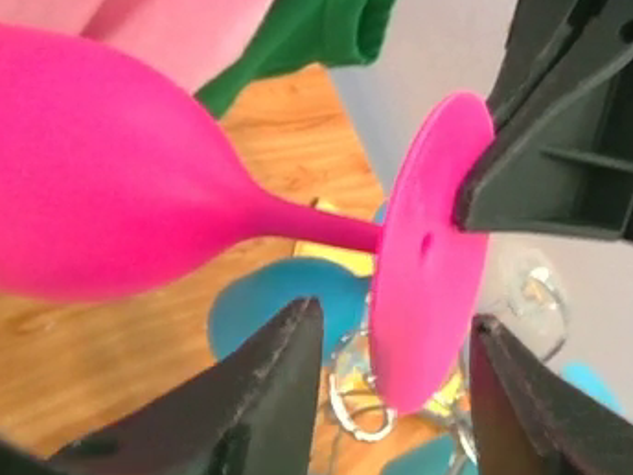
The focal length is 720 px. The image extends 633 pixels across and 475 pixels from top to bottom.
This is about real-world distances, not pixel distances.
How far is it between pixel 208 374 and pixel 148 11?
0.26 metres

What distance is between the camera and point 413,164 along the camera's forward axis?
0.472 feet

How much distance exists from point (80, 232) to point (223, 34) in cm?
15.9

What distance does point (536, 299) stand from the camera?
1.497 feet

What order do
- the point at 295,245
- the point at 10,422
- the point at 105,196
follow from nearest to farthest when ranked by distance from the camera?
1. the point at 105,196
2. the point at 10,422
3. the point at 295,245

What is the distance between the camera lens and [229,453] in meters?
0.07

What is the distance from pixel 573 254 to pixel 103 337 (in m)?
0.59

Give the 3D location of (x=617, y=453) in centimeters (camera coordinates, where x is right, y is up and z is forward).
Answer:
(3.1, -2.3, 7.2)

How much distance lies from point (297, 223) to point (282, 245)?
0.65 meters

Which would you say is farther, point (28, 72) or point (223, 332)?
point (223, 332)

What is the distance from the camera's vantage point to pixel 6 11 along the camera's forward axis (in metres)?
0.36

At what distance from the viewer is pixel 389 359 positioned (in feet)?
0.50

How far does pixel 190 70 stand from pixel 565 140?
191mm

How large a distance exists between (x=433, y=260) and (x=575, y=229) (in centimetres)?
6.5

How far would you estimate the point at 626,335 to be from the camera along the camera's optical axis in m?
0.88

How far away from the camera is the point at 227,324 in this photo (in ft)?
1.58

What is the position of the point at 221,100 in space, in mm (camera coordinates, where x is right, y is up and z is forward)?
(-71, 105, 558)

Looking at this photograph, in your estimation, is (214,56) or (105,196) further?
(214,56)

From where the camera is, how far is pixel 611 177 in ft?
0.71

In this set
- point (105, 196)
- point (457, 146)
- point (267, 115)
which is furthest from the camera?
point (267, 115)

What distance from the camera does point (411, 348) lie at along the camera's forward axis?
0.16 metres

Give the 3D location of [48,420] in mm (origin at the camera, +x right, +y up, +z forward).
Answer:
(-203, -139, 573)

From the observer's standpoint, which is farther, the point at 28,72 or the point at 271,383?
the point at 28,72
